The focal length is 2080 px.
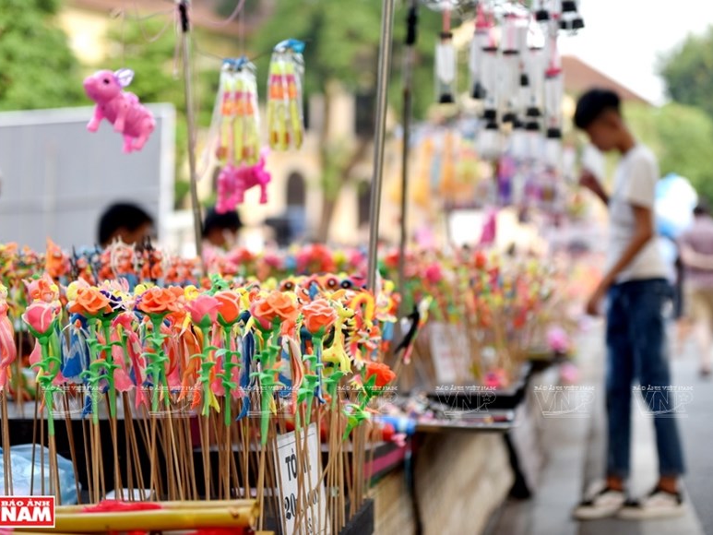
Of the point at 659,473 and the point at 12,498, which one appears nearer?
the point at 12,498

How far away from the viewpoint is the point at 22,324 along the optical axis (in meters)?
6.12

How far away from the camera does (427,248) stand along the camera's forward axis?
31.8ft

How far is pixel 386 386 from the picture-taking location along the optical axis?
4629 mm

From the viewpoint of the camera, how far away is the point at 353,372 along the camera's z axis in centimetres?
457

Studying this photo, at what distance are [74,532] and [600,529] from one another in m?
4.84

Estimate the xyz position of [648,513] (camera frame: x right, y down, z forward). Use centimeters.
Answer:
(115, 97, 821)

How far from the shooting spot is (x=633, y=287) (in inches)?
327

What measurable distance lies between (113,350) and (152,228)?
5.21 metres

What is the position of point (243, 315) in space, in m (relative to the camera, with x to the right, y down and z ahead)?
(-0.21, 0.09, 3.92)

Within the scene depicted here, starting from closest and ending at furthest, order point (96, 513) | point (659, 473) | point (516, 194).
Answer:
point (96, 513) < point (659, 473) < point (516, 194)

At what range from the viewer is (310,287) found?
16.3ft

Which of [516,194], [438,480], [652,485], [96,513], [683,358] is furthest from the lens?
[683,358]

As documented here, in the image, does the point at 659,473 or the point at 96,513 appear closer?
the point at 96,513

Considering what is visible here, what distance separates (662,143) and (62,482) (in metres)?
19.7

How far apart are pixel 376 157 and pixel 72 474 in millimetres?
1395

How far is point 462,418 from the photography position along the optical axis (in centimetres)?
693

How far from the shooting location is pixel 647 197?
8.17m

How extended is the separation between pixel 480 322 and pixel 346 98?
52583mm

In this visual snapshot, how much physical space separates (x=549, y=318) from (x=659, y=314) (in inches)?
151

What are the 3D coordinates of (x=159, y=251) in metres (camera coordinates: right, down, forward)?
(-0.57, -0.05, 6.06)

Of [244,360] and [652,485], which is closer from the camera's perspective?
[244,360]

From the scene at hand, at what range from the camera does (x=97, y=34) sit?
20.3 meters
